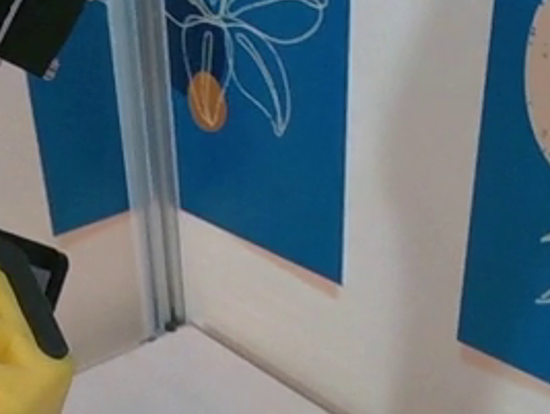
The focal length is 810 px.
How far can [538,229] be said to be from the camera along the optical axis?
0.575m

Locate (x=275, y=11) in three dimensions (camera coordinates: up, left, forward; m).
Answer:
(0.163, 0.002, 0.710)

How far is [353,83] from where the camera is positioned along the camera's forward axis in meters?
0.666

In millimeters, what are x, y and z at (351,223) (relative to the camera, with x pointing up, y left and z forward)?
(-15, -63, 709)

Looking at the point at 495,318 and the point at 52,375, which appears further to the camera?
the point at 495,318

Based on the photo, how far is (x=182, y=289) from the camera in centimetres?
95.3

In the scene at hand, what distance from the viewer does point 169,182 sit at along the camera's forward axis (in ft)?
2.950

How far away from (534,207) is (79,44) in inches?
18.43

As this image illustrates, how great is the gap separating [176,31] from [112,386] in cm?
36.5

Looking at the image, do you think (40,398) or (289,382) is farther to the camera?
(289,382)

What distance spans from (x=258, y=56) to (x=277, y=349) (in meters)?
0.296

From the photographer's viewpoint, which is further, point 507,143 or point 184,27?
point 184,27

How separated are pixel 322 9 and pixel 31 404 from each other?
60.0cm

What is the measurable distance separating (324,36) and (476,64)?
14.2 cm

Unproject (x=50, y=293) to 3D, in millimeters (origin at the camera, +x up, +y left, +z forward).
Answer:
(-19, 51, 179)

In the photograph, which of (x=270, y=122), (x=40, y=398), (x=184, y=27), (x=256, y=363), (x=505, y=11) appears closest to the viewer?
(x=40, y=398)

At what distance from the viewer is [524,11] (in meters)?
0.545

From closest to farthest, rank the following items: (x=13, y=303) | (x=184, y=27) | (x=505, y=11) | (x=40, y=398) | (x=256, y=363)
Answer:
(x=40, y=398), (x=13, y=303), (x=505, y=11), (x=184, y=27), (x=256, y=363)

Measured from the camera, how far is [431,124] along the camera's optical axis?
0.619 m

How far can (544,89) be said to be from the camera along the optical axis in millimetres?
547

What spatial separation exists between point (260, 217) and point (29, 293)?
0.670 metres

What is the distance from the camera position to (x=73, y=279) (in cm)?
88.2

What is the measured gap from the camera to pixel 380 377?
2.400 feet
